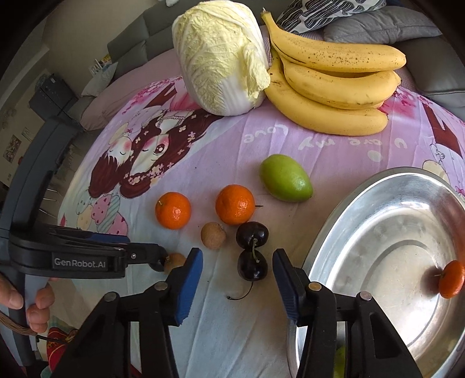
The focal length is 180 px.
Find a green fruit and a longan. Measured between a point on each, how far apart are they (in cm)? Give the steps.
Green fruit: pixel (286, 178), depth ≈ 14.6 cm
Longan: pixel (213, 235), depth ≈ 15.7 cm
Gap in the image plane ≈ 8.0 cm
Depth gap = 15.7 − 14.6 = 1.1 cm
Distance = √(gap in the image plane² + depth gap²) = √(8.0² + 1.1²) = 8.1 cm
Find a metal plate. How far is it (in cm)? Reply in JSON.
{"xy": [377, 218], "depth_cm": 12.6}
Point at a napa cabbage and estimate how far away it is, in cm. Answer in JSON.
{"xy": [220, 58], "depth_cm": 13.4}
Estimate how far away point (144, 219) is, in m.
0.21
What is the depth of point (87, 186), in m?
0.31
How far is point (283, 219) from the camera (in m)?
0.16
